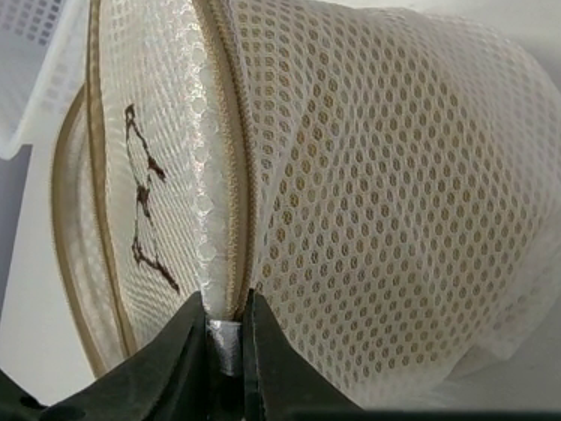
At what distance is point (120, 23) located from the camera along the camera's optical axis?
17.9 centimetres

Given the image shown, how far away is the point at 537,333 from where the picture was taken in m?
0.23

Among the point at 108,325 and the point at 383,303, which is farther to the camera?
the point at 108,325

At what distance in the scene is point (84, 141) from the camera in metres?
0.21

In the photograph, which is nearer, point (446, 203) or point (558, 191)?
point (446, 203)

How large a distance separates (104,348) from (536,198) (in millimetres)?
152

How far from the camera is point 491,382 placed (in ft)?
0.78

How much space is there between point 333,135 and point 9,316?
0.61m

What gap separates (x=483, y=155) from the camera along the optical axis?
181 millimetres

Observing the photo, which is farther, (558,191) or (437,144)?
(558,191)

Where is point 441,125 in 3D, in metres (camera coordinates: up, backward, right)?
(0.024, -0.173, 0.046)

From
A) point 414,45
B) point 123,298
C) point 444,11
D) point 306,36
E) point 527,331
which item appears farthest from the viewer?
point 444,11

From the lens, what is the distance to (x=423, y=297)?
0.17 meters

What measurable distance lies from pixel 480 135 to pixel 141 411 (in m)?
0.14

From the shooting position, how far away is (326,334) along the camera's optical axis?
156 millimetres

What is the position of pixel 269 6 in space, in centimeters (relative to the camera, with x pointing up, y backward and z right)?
(5.2, -15.4, -0.3)

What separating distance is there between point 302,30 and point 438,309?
0.292 feet

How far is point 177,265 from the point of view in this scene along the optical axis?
0.16 metres

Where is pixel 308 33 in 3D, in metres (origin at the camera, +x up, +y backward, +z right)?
(0.046, -0.155, 0.007)

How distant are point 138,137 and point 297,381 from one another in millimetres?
108

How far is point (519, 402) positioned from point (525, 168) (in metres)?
0.10

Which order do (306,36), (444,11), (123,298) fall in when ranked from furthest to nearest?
1. (444,11)
2. (123,298)
3. (306,36)

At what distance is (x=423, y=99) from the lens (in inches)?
6.73
